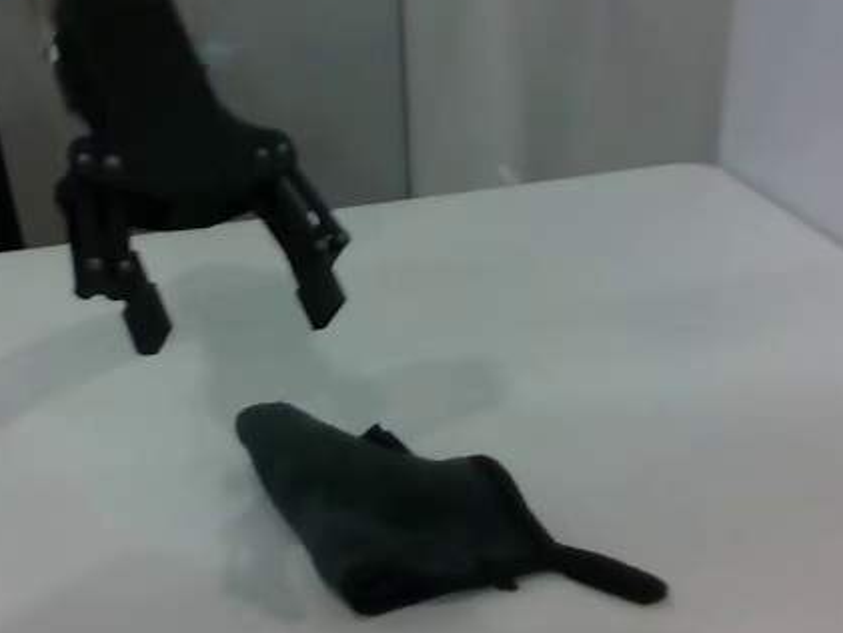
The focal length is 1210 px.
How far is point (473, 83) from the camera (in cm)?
150.4
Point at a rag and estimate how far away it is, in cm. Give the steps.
Position in the image: (415, 513)
Edges: (265, 490), (658, 602)
Span in the image = √((658 − 265)² + (602 − 490)²) = 409 px
Physical span ≈ 16.3 cm
Distance = focal length × physical span ÷ span in the image = 1210 × 16.3 ÷ 409 = 48.2 cm
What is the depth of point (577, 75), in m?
1.26
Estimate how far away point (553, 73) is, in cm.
130.7
